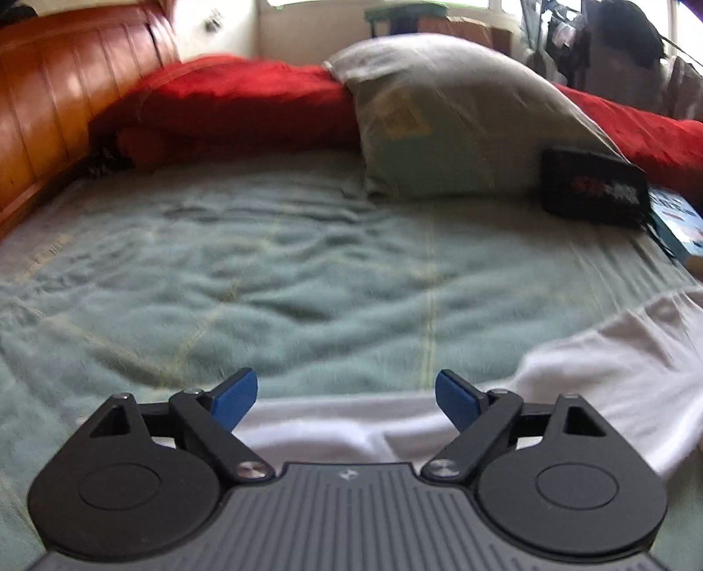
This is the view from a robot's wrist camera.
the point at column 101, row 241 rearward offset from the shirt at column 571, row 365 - 16.0 cm
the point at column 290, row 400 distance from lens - 17.5 cm
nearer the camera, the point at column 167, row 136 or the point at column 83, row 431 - the point at column 83, row 431
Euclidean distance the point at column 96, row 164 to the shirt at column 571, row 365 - 98.8 cm
